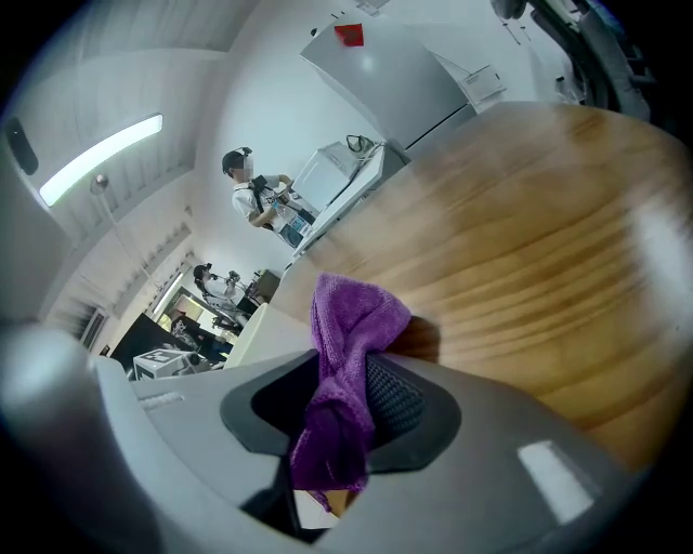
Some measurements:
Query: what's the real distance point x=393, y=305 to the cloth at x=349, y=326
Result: I'd say 3.4 cm.
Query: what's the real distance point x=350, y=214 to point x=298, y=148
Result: I'd say 160.7 cm.
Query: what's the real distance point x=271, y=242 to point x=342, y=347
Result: I'd say 292.5 cm.
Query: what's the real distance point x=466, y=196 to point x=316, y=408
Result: I'd say 24.6 cm.
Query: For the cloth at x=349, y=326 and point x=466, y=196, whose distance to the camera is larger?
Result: point x=466, y=196
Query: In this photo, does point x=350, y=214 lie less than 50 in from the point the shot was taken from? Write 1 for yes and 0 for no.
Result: 1
